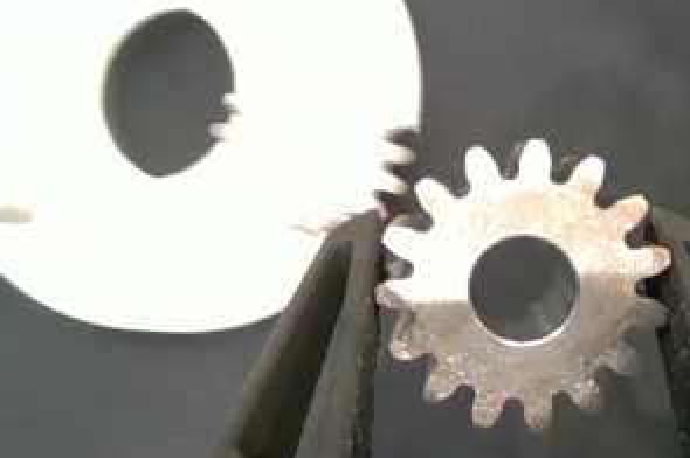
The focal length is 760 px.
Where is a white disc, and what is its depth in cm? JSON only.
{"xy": [167, 255], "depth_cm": 21.5}
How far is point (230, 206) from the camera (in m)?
0.214
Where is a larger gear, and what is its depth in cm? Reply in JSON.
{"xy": [520, 206], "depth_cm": 10.6}
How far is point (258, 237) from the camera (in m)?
0.212
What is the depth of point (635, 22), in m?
0.214
